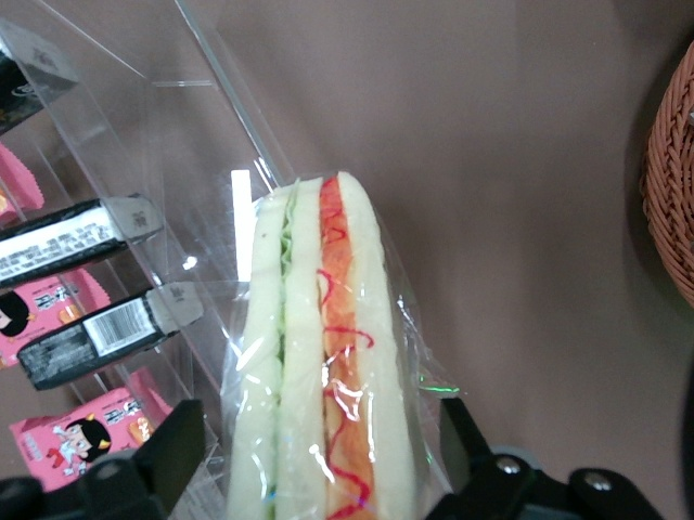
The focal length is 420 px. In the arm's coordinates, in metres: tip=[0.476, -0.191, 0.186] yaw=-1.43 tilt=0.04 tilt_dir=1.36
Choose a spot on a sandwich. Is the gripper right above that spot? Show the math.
Sandwich: pixel (321, 443)
Spot straight below the gripper: (325, 404)
Gap right in the image ≈ 0.003 m
Gap up in the image ≈ 0.009 m (measured parallel to the ground, though from here the point appears below the landing spot)
Image right, in the arm's axes = (cos(yaw), sin(yaw)) = (cos(-1.43), sin(-1.43)) = (0.140, -0.990)
Image up, in the arm's axes = (-sin(yaw), cos(yaw)) = (0.990, 0.140)
Move = gap right × image right + gap up × image up = 0.003 × (0.140, -0.990) + 0.009 × (0.990, 0.140) = (0.009, -0.002) m
New position = tip + move = (0.476, -0.191) + (0.009, -0.002) = (0.485, -0.193) m
Distance to move = √(0.009² + (-0.002)²) = 0.009 m
Lined up (within 0.02 m)? 0.009 < 0.02, so yes
